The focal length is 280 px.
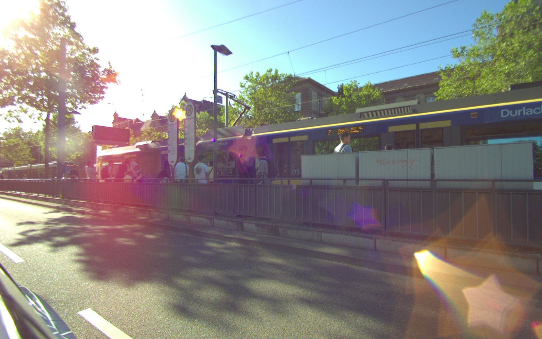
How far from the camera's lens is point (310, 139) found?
975 cm

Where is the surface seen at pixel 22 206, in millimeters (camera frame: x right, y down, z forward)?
(-13241, 1993, 15249)

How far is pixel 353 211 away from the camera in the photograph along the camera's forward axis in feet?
16.4

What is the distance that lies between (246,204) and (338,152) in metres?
2.39

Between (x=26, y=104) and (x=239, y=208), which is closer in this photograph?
(x=239, y=208)

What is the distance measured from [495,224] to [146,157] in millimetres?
16367

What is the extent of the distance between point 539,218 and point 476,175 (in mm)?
829

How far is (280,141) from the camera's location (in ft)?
34.6

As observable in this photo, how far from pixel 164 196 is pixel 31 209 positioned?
388 inches

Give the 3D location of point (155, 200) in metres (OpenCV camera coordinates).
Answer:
(-3.49, 0.98, 8.85)

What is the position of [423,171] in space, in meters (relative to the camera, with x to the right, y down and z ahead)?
(2.47, 0.04, 4.46)

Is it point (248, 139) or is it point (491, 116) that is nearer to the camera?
point (491, 116)

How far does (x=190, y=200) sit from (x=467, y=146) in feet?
21.0

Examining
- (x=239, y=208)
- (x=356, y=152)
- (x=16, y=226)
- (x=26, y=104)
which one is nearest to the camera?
(x=356, y=152)

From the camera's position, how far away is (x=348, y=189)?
16.7 ft

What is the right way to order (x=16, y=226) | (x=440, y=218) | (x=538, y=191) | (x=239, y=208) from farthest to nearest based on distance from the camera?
(x=16, y=226) > (x=239, y=208) > (x=440, y=218) > (x=538, y=191)

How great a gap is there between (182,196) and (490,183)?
6.96 metres

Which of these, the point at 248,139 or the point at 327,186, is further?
the point at 248,139

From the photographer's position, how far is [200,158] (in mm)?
8741

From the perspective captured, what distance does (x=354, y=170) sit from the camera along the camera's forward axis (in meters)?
5.13

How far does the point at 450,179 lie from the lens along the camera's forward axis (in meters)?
4.15

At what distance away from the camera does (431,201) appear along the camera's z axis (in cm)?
432

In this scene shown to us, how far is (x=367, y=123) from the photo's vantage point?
8.60 m
